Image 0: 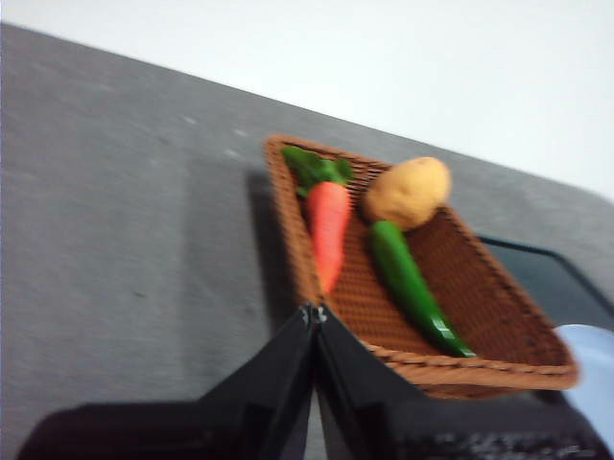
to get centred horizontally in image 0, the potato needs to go left.
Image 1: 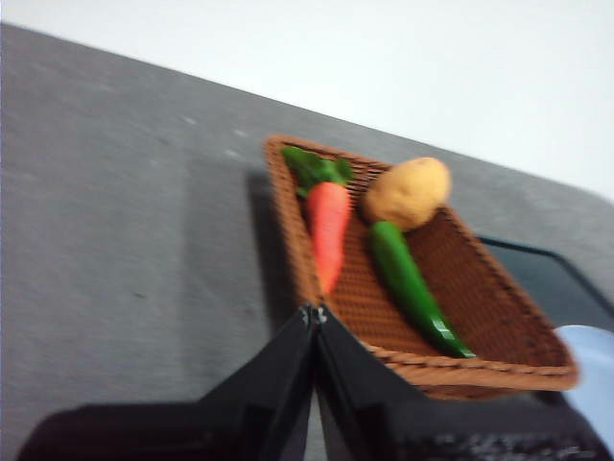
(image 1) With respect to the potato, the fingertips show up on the left side of the frame.
